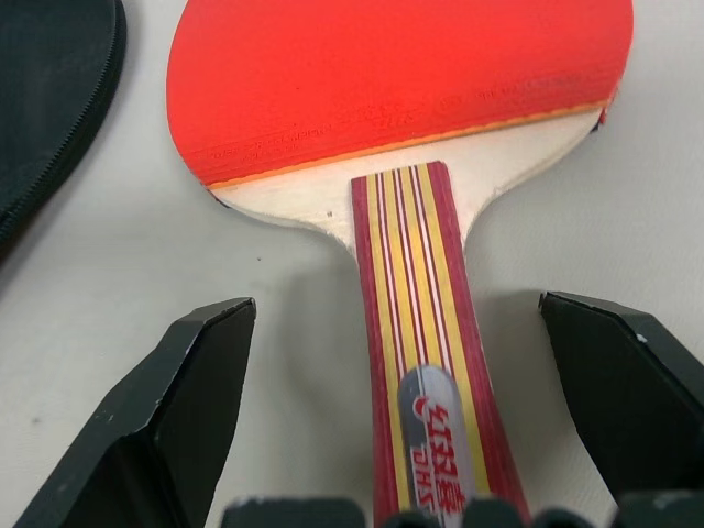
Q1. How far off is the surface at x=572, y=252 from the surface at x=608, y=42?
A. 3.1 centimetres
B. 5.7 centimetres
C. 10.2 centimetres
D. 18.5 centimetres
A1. B. 5.7 centimetres

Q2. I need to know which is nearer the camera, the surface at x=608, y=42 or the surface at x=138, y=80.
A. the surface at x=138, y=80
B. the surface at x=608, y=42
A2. B. the surface at x=608, y=42

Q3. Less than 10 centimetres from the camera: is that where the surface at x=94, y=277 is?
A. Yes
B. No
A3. B. No

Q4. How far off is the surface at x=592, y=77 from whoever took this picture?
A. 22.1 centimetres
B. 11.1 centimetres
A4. B. 11.1 centimetres

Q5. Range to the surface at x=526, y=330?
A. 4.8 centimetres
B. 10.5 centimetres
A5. B. 10.5 centimetres

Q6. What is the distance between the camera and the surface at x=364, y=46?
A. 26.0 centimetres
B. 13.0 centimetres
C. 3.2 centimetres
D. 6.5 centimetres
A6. B. 13.0 centimetres

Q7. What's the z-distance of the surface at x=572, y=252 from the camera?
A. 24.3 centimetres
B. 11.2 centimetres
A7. B. 11.2 centimetres

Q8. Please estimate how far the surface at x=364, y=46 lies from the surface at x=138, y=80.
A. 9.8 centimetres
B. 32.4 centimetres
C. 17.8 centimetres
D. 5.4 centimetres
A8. A. 9.8 centimetres

